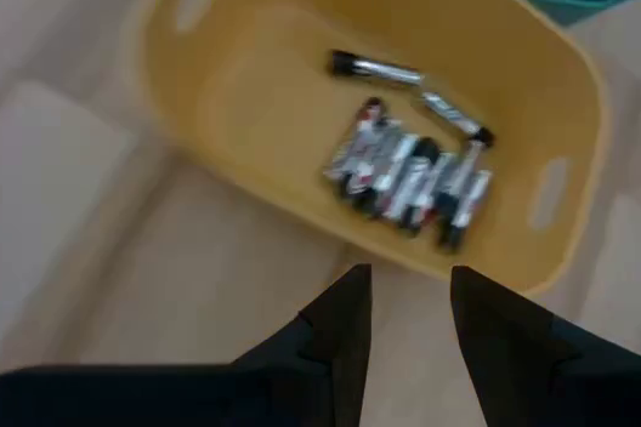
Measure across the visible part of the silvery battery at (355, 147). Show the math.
Physical span ≈ 4.2 cm
Endpoints: (336, 180), (382, 103)
Span in the image = sqrt((382 - 336)^2 + (180 - 103)^2) = 90 px
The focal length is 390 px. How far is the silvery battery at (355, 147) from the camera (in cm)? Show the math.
Distance from the camera = focal length * physical span / span in the image = 390 * 4.2 / 90 = 18.2 cm
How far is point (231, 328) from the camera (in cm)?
15.5
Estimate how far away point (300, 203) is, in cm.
16.8
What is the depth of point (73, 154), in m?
0.142
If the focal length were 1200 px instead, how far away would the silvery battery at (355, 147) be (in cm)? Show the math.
Distance from the camera = focal length * physical span / span in the image = 1200 * 4.2 / 90 = 56.0 cm
